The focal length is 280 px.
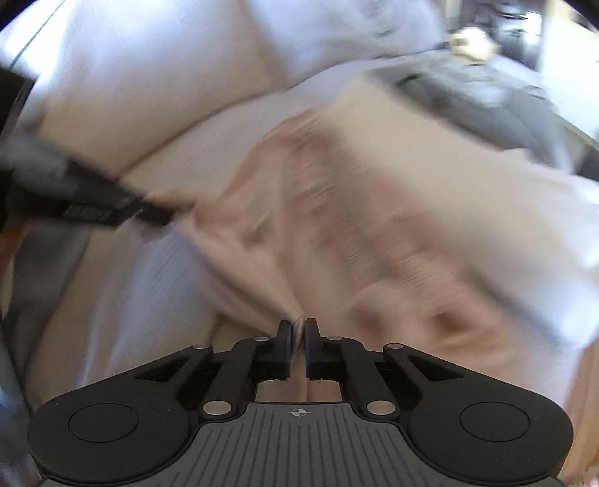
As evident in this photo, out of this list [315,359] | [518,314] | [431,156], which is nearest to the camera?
[315,359]

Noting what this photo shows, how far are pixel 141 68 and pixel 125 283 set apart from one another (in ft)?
1.02

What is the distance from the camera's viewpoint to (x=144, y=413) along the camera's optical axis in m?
0.05

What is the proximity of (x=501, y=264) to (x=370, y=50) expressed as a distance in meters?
0.74

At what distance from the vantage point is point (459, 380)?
0.203 feet

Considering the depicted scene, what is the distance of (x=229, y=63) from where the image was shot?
38.5 cm

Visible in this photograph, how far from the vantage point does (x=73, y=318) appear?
0.22 metres

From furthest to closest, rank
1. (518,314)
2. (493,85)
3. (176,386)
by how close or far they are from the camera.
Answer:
(493,85), (518,314), (176,386)

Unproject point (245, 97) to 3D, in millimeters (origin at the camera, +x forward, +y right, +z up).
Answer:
(435, -102, 293)

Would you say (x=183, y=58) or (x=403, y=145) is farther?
(x=183, y=58)

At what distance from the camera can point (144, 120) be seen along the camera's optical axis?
32.0cm

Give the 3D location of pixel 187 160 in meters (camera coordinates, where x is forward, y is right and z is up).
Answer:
(0.340, -0.155, 0.136)

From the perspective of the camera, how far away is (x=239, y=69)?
404 millimetres

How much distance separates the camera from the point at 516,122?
0.30 m

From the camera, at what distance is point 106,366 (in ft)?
0.64

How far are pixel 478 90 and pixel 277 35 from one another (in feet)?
1.33

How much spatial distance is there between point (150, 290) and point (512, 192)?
1.141 ft

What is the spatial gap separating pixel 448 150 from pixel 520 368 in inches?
8.11

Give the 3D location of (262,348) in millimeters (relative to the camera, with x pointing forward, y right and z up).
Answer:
(90, -13, -30)

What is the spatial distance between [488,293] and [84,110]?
1.654ft

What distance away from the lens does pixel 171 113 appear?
346 mm

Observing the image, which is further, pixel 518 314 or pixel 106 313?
pixel 106 313

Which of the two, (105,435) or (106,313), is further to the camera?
(106,313)
